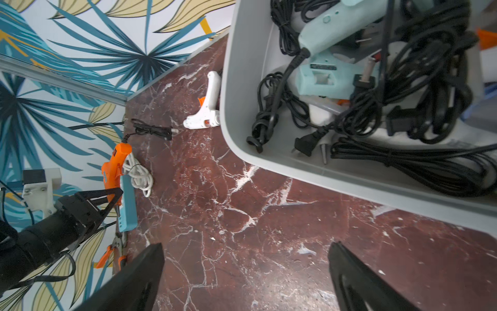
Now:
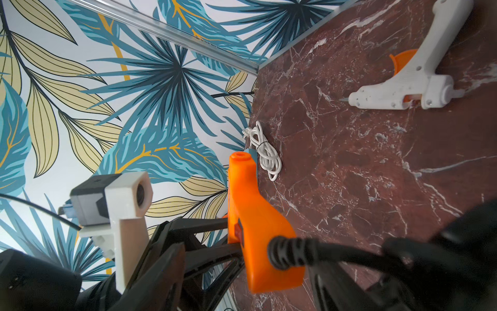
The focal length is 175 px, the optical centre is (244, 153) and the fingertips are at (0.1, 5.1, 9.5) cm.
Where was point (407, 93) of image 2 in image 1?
[205, 119]
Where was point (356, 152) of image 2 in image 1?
[194, 156]
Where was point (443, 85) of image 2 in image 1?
[215, 115]
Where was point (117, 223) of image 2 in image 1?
out of view
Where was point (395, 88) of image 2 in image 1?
[200, 116]
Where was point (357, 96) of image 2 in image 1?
[186, 121]
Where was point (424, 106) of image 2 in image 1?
[212, 125]
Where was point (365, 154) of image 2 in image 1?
[197, 157]
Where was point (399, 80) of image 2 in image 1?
[201, 112]
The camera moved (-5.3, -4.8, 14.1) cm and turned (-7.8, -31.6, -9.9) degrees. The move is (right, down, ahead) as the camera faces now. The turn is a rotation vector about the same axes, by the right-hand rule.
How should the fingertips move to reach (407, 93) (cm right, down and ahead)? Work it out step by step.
Same point in image 1: (205, 119)
Lens distortion: small
With the camera's turn undone = (205, 119) rotated by (7.8, 31.6, 9.9) degrees = (314, 93)
Disparity in x = 314 − 407 = -93 px
Pixels from centre = 314 − 244 = 70 px
Depth = (focal length × move right − pixels from centre × move ahead) / disparity = (175 × (-5.3) − 70 × 14.1) / (-93) = (-927.5 − 987) / (-93) = -1914.5 / (-93) = 20.6 cm
Right of the camera ≈ 19.3 cm
Down from the camera ≈ -6.5 cm
From the fingertips = (right, down, depth) − fingertips = (19.3, -6.5, 20.6) − (0.1, 5.1, 9.5) = (19.2, -11.6, 11.1) cm
Would the fingertips close on that exact spot? no
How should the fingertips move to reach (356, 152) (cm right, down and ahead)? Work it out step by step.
Same point in image 1: (194, 156)
Lens distortion: small
With the camera's turn undone = (194, 156) rotated by (7.8, 31.6, 9.9) degrees = (295, 131)
Disparity in x = 295 − 356 = -61 px
Pixels from centre = 295 − 244 = 51 px
Depth = (focal length × move right − pixels from centre × move ahead) / disparity = (175 × (-5.3) − 51 × 14.1) / (-61) = (-927.5 − 719.1) / (-61) = -1646.6 / (-61) = 27.0 cm
Right of the camera = (x − centre x) × depth / focal length = (356 − 244) × 27.0 / 175 = 17.3 cm
Down from the camera = (y − centre y) × depth / focal length = (152 − 153) × 27.0 / 175 = -0.2 cm
From the fingertips = (right, down, depth) − fingertips = (17.3, -0.2, 27.0) − (0.1, 5.1, 9.5) = (17.2, -5.3, 17.5) cm
Would the fingertips close on that exact spot? no
